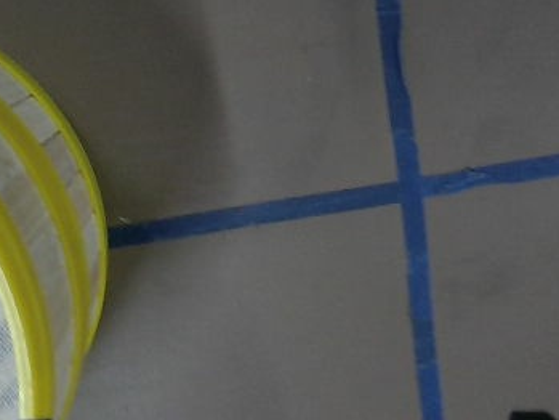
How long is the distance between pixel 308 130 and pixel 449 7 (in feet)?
0.24

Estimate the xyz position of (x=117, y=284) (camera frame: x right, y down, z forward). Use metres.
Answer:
(-0.071, 0.033, 0.324)

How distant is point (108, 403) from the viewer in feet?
1.11

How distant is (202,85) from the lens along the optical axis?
303mm

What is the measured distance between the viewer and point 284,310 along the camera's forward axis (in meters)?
0.33

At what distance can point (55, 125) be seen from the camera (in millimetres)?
287

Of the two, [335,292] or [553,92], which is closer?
[553,92]

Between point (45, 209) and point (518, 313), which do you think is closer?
point (45, 209)

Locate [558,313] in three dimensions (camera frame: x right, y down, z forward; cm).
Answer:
(12.1, 4.5, 33.9)

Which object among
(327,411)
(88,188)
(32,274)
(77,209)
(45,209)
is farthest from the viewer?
(327,411)

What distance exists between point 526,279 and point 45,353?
0.692ft

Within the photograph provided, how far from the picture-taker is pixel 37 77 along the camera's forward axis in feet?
0.97

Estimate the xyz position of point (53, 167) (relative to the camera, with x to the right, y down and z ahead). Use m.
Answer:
(-0.081, -0.015, 0.260)

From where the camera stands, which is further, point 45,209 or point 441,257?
point 441,257

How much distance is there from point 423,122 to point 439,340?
99 mm

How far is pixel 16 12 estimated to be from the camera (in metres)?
0.29

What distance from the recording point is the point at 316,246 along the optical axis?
1.069 ft

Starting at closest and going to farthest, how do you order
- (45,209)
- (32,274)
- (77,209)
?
(32,274) < (45,209) < (77,209)

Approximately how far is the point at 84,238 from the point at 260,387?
0.12m

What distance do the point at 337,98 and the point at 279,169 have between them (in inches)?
1.50

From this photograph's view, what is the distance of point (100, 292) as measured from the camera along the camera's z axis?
30.8cm

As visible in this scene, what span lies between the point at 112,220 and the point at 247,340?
81 mm

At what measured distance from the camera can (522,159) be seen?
0.32 m
